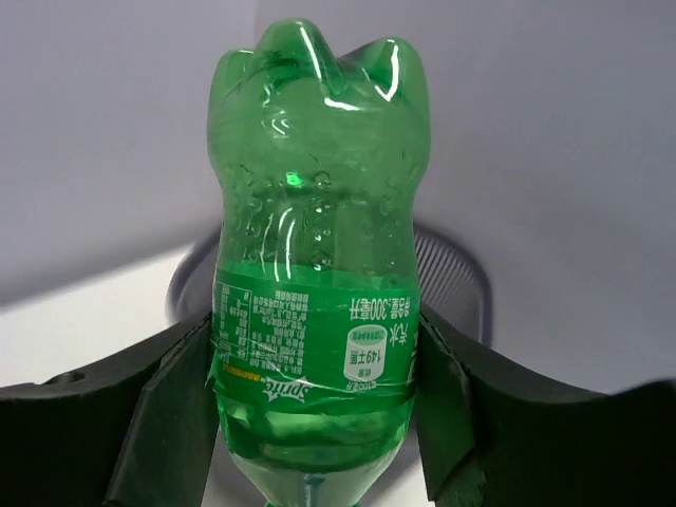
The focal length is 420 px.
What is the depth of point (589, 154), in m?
0.361
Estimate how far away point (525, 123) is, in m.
0.394
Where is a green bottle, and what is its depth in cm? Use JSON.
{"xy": [318, 136], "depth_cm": 10.3}
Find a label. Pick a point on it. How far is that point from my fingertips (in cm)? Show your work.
Where the fingertips would meet: at (320, 306), depth ≈ 14.9 cm
Label: at (303, 349), depth ≈ 9.7 cm
Forward = object depth - fingertip depth = 9.7 - 14.9 = -5.2 cm
Right of the fingertips ≈ -0.2 cm
Down from the fingertips ≈ 0.4 cm
Straight-line distance = sqrt(forward^2 + right^2 + down^2) = sqrt((-5.2)^2 + (-0.2)^2 + 0.4^2) = 5.2 cm
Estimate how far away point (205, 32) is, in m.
0.591
